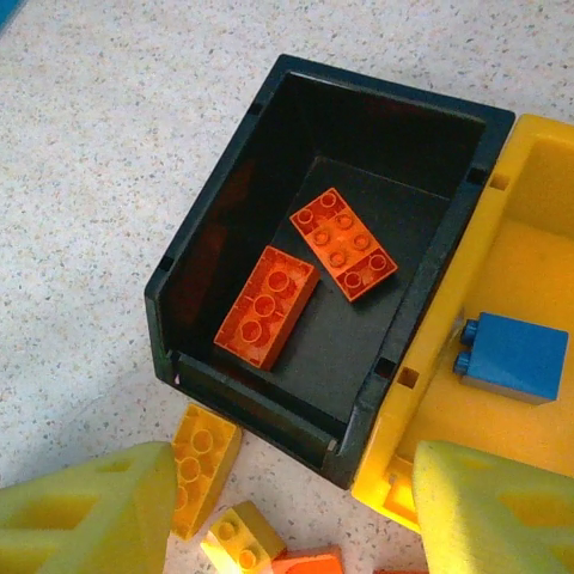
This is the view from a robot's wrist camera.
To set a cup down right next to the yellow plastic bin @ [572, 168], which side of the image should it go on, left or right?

Right

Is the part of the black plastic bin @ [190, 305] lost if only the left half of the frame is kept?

No

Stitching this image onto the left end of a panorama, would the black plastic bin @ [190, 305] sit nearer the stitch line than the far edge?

No

